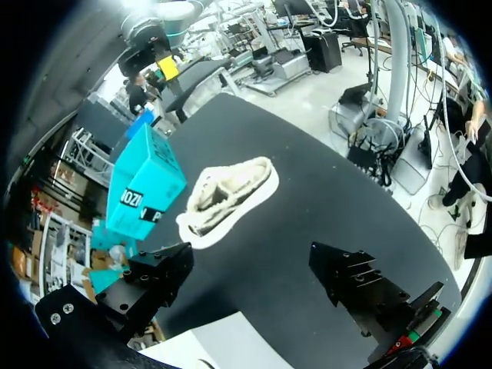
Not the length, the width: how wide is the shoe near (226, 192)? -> roughly 0.125m
